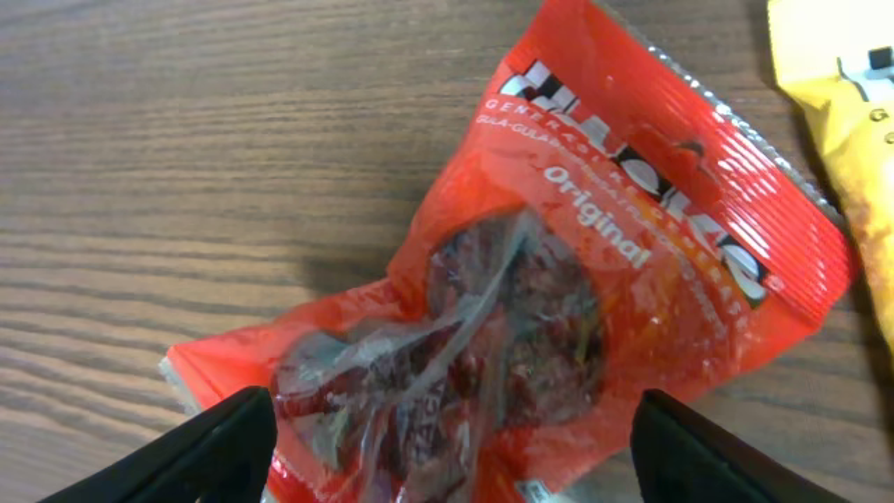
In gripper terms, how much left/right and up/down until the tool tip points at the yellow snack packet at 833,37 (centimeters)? right: 10.4, then up: 7.1
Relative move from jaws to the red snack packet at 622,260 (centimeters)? right: 3.9, then up: 2.6, then forward: 1.9
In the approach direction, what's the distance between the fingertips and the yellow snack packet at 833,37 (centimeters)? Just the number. 6.3
